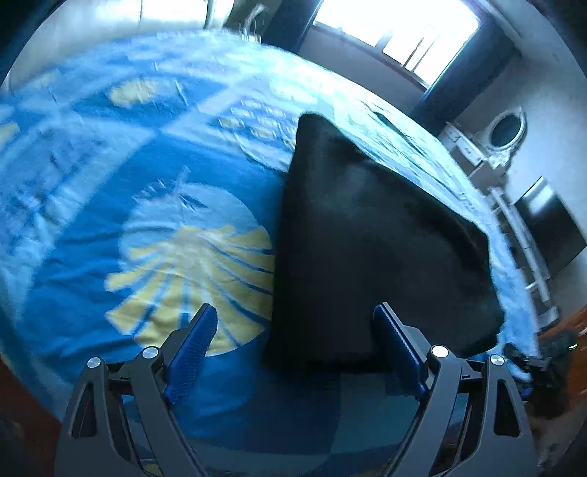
Prompt: Point to the blue leaf-print bed cover, then give the depth in inches.
Response: 110,206, 5.1 in

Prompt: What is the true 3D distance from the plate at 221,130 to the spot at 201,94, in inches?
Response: plate not found

